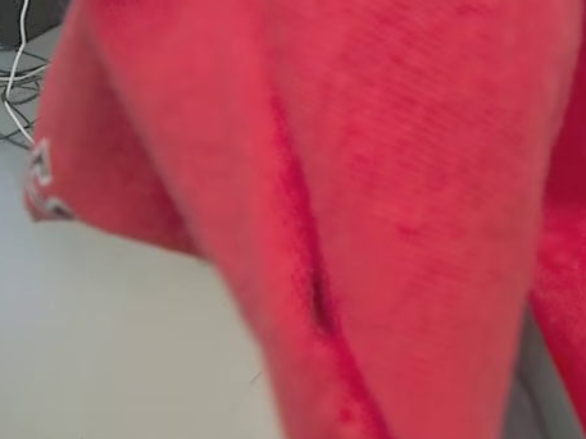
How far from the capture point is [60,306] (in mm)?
960

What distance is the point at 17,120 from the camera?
148.3 cm

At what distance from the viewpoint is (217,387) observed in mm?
762

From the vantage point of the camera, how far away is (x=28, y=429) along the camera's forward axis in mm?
799
